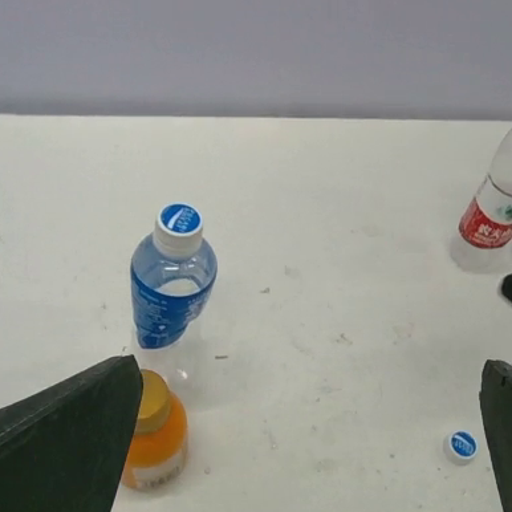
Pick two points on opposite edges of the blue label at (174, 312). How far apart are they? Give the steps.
True size ~ 4.5 cm
Opposite edges: (133, 309), (198, 315)
Apparent size = sqrt((198 - 133)**2 + (315 - 309)**2) = 65 px
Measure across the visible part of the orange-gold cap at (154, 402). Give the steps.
True size ~ 3.9 cm
Opposite edges: (151, 431), (157, 375)
Apparent size = sqrt((157 - 151)**2 + (431 - 375)**2) = 56 px
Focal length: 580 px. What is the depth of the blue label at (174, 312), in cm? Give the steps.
Depth = focal length * true size / apparent size = 580 * 4.5 / 65 = 40.2 cm
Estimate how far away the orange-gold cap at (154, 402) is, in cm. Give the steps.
Depth = focal length * true size / apparent size = 580 * 3.9 / 56 = 40.4 cm
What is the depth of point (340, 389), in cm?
55.8
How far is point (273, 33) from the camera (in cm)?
67.8
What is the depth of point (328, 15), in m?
0.68
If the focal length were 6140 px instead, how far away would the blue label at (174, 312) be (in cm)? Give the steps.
Depth = focal length * true size / apparent size = 6140 * 4.5 / 65 = 425.1 cm
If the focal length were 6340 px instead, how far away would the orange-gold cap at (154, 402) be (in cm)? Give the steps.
Depth = focal length * true size / apparent size = 6340 * 3.9 / 56 = 441.5 cm
